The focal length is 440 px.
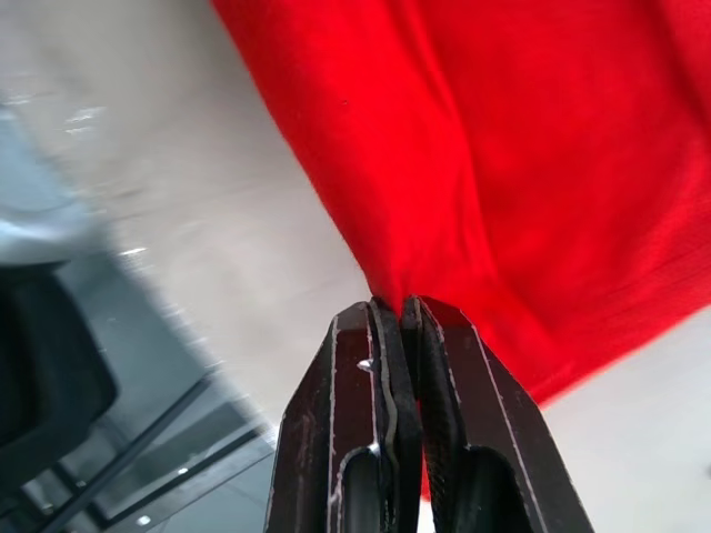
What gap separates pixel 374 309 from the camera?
0.085 meters

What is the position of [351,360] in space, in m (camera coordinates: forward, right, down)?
(0.069, -0.001, 0.015)

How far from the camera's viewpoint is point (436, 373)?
0.069 metres

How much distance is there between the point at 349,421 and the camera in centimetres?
5.9

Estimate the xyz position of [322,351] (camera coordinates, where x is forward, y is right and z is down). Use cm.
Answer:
(7.3, -0.6, 1.5)

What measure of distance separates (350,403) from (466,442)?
0.65 inches

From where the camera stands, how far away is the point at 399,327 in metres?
0.085

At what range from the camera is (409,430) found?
62 millimetres

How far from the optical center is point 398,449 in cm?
6.1

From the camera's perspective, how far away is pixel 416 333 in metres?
0.083

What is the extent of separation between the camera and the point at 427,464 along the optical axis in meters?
0.075

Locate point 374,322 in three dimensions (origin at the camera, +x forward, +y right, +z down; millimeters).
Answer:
(80, 3, 11)

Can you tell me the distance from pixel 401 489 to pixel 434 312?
0.104 feet

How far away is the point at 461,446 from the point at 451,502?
0.011 meters

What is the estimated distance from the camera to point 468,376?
6.6cm
